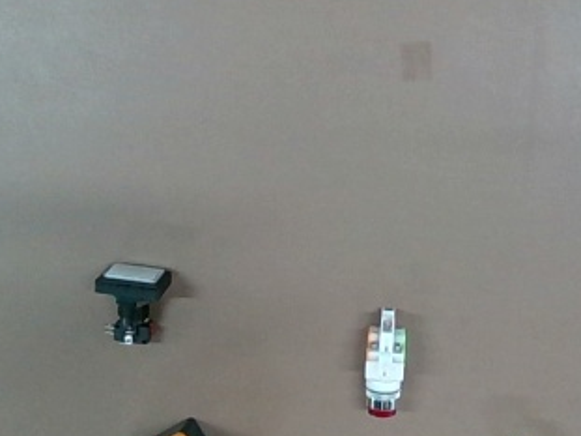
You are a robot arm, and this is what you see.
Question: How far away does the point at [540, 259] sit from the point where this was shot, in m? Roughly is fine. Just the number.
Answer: 0.57

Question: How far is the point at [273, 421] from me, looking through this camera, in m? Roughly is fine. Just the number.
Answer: 0.62

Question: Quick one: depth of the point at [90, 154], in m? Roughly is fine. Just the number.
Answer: 0.60

